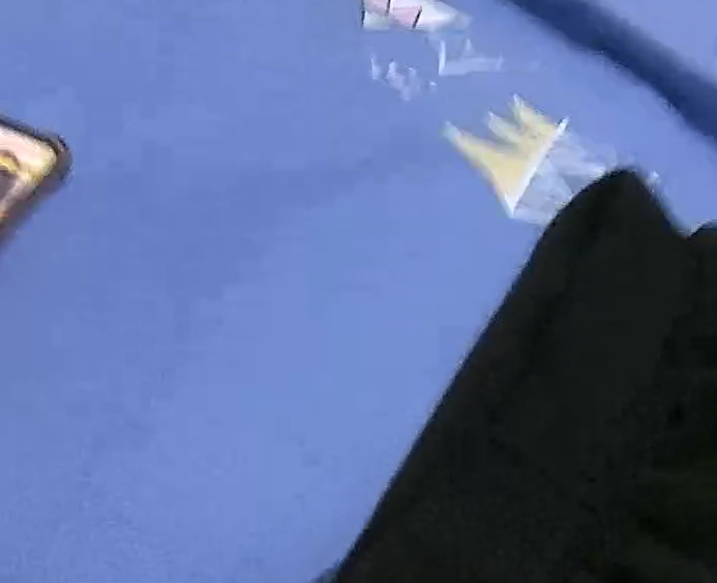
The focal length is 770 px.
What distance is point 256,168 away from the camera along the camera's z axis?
30.1 cm

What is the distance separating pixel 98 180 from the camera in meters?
0.27

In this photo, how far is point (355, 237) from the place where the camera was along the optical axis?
0.29m

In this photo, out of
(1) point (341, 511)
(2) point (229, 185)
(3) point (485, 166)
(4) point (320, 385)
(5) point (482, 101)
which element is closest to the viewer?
(1) point (341, 511)

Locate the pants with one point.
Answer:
(671, 468)

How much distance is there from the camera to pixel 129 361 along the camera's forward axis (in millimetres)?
220

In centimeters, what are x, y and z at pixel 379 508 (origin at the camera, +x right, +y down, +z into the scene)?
(0.6, 6.0, 20.9)

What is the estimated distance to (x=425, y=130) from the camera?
365 millimetres

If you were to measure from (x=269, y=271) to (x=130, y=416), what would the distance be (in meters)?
0.08

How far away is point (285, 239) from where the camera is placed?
0.28 m

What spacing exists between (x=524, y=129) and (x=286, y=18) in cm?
14.1

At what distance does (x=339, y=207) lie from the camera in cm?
30.1

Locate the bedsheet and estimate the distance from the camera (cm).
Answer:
(185, 365), 22.6 cm

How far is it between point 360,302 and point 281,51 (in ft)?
0.55

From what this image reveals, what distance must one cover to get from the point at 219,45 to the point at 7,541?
0.26 metres

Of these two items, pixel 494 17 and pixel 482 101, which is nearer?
pixel 482 101

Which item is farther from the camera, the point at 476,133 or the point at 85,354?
the point at 476,133

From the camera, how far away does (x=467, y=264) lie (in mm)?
305

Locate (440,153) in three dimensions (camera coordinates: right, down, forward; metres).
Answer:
(0.038, -0.065, 0.355)
